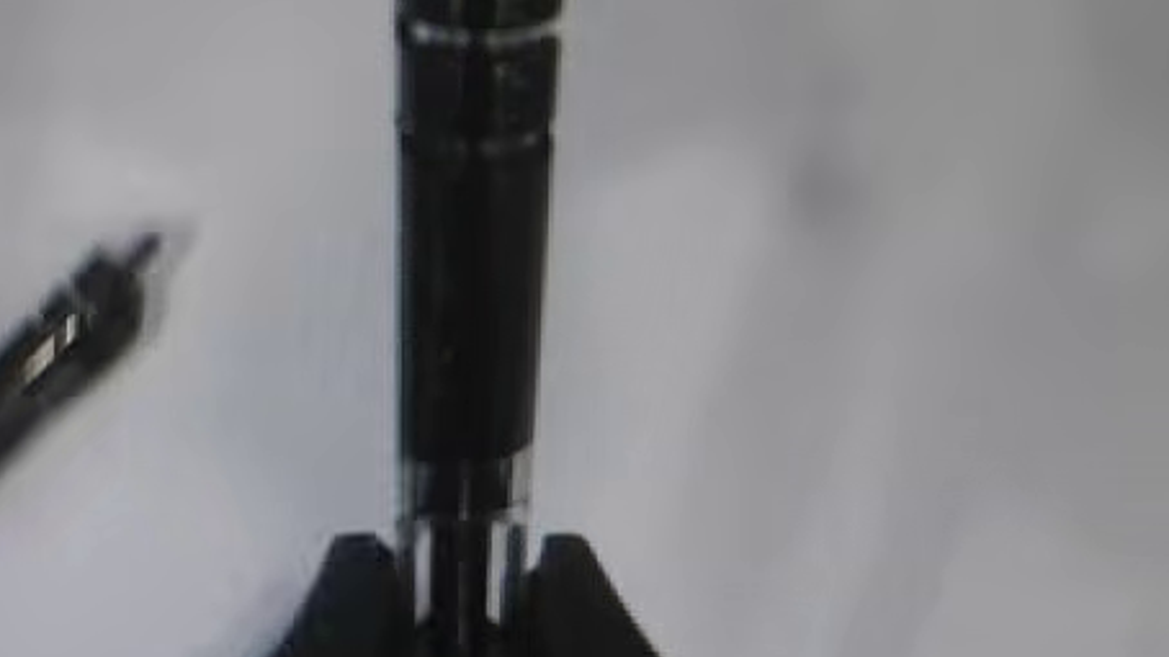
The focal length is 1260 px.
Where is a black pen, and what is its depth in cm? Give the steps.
Pixel: (469, 199)
Opposite edges: (397, 355), (539, 355)
Size in pixels = 539 - 397 = 142 px
Real size ~ 1.1 cm
Depth = focal length * real size / size in pixels = 1260 * 1.1 / 142 = 9.8 cm
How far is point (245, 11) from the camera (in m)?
0.22
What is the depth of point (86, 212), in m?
0.22
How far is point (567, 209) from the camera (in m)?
0.22
